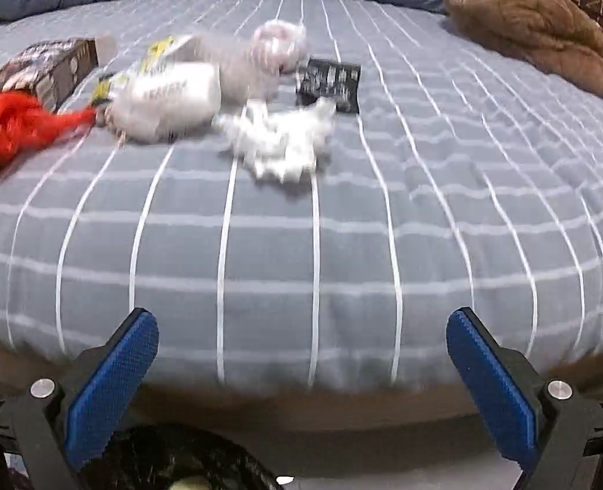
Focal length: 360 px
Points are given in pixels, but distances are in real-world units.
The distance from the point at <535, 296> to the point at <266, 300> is 17 centimetres.
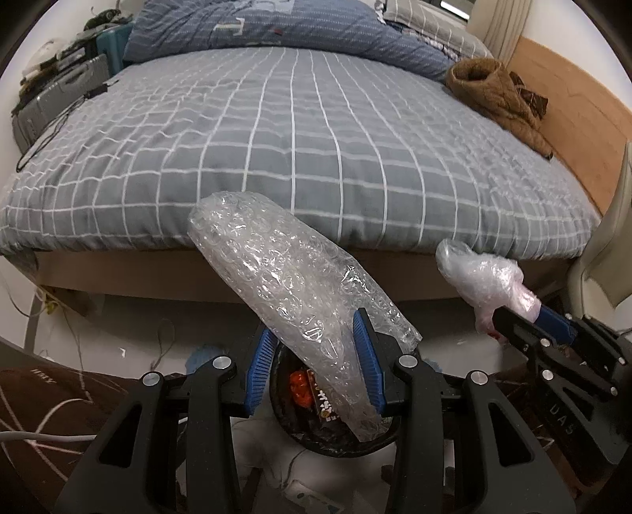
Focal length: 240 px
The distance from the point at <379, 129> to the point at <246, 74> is 34 centimetres.
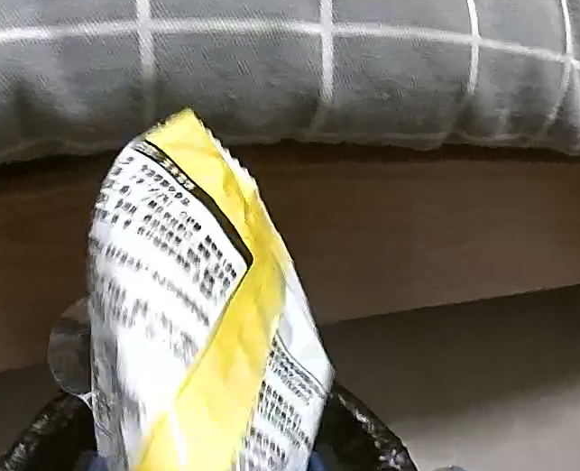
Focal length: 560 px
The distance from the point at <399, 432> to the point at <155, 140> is 56 centimetres.
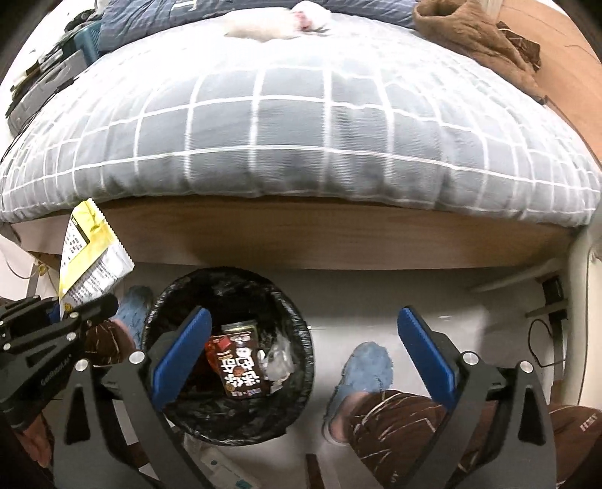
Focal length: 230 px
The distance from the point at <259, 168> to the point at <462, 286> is 72 centimetres.
